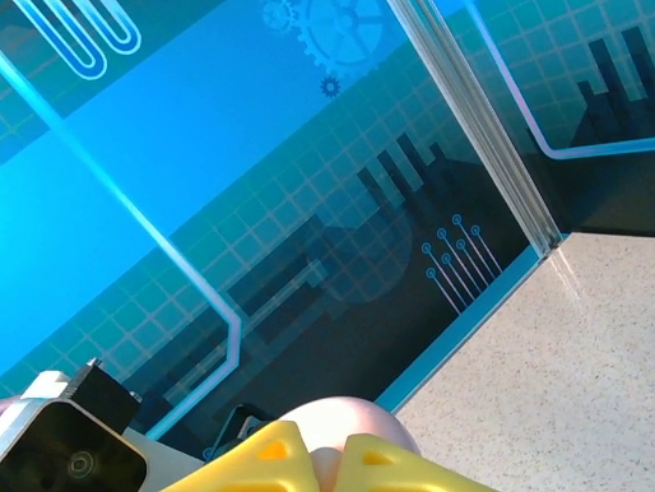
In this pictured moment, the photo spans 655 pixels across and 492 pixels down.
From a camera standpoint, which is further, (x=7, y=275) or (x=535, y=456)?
(x=7, y=275)

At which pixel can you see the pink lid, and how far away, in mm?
(353, 413), 105 mm

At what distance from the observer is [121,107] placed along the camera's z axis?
25.21 inches

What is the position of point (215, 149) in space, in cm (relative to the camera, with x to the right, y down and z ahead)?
(-15.3, -13.1, 68.9)

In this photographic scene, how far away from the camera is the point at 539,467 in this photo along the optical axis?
52.5cm

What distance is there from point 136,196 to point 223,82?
19.4 cm

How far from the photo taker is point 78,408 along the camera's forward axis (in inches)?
5.52

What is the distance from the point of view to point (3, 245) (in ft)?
1.973

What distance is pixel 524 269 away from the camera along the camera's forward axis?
0.866 meters

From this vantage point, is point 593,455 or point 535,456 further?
point 535,456

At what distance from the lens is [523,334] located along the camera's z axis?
2.338 ft

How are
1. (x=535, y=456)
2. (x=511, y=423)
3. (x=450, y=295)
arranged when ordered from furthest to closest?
(x=450, y=295)
(x=511, y=423)
(x=535, y=456)

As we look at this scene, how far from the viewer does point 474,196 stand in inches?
33.55

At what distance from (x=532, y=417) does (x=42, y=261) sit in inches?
24.80

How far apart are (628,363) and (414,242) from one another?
354mm

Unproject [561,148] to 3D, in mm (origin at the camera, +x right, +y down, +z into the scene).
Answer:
(349, -145, 752)

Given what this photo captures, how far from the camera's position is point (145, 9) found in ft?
2.109

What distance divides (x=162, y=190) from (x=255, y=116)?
0.165 metres
